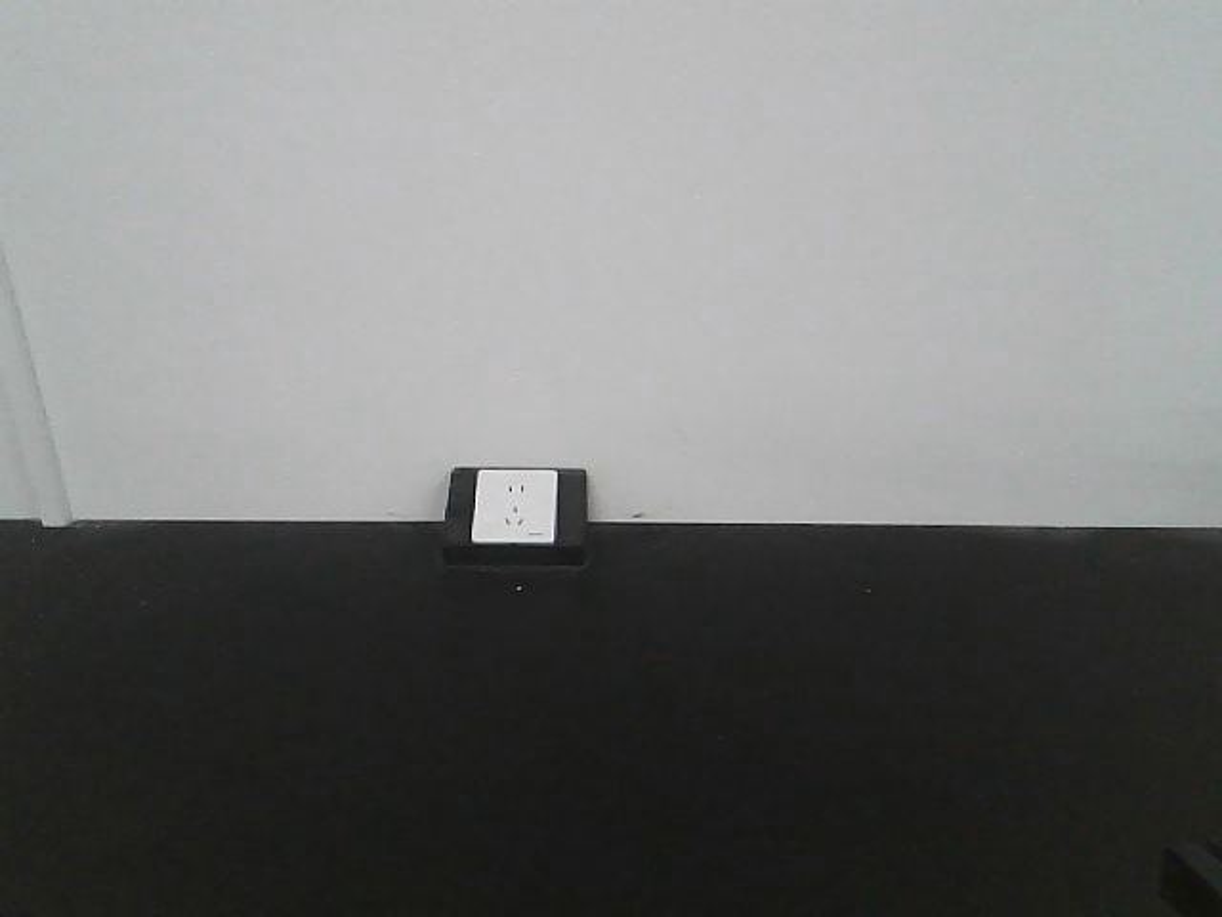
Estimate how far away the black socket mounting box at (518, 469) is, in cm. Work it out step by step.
Edges: (451, 469), (585, 469)
Actual span ≈ 14.5 cm
Span in the image = 585 - 451 = 134 px
Focal length ≈ 940 px
Distance from the camera = focal length × actual span / span in the image = 940 × 14.5 / 134 = 101.7 cm
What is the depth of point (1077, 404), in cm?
99.5
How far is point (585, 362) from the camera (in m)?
0.972
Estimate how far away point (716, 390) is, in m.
0.987
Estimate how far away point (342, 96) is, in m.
0.870
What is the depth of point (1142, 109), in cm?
85.9
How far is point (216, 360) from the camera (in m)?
0.984
